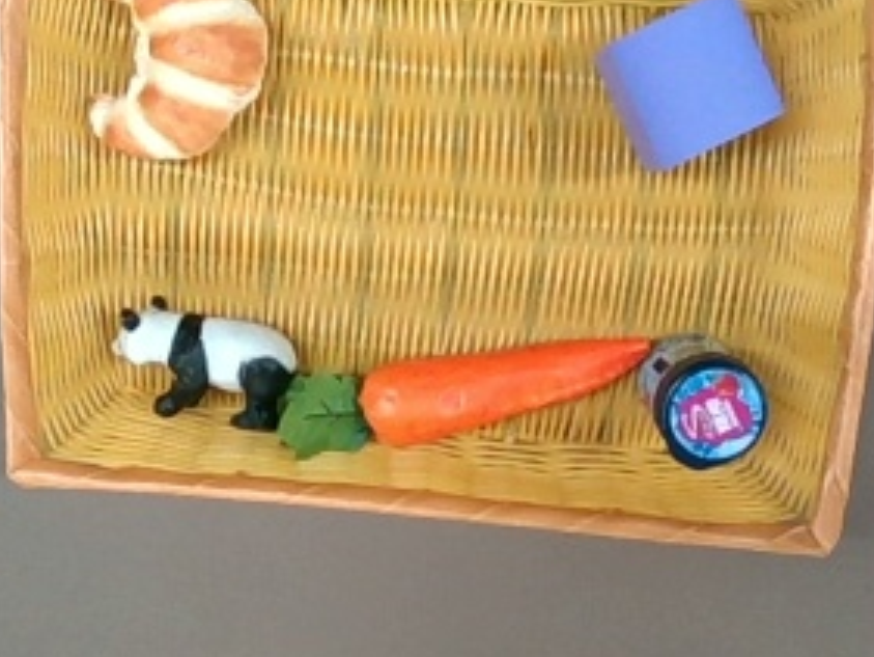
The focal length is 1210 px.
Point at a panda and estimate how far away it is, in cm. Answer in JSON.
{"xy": [244, 359], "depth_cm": 58.5}
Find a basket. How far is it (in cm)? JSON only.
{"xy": [430, 188], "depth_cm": 59.9}
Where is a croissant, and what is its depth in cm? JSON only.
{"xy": [200, 35], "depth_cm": 54.3}
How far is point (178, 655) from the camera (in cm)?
64.5
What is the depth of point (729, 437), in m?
0.524
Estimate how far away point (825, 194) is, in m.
0.554
